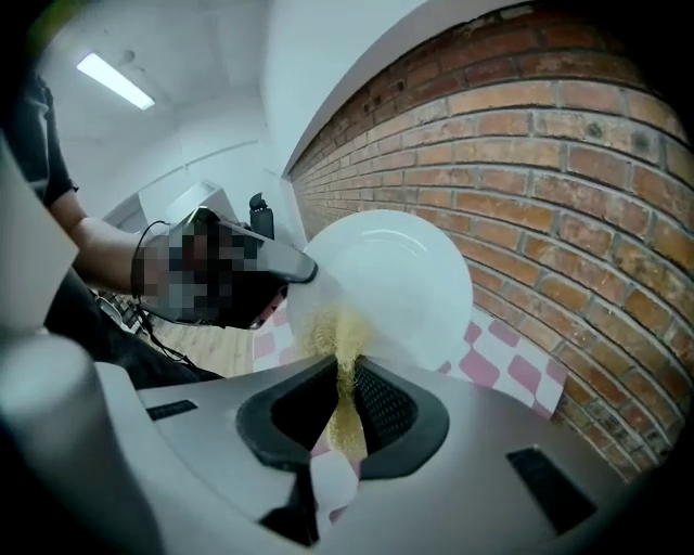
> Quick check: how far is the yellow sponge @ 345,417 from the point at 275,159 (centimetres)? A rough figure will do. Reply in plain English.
The estimated distance from the point at 275,159 to the yellow sponge @ 345,417 is 314 centimetres.
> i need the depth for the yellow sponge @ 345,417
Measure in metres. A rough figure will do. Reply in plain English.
The distance between the lens and the yellow sponge @ 345,417 is 0.10 metres.
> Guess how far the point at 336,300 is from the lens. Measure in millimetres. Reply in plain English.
The z-distance from the camera to the point at 336,300 is 139 millimetres.
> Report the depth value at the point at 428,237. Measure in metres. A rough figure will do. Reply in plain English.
Measured from the camera, the point at 428,237 is 0.13 metres away.
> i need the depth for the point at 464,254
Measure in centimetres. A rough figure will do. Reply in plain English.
Relative to the camera, the point at 464,254 sits at a depth of 38 centimetres.
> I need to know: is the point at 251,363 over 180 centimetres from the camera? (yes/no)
no
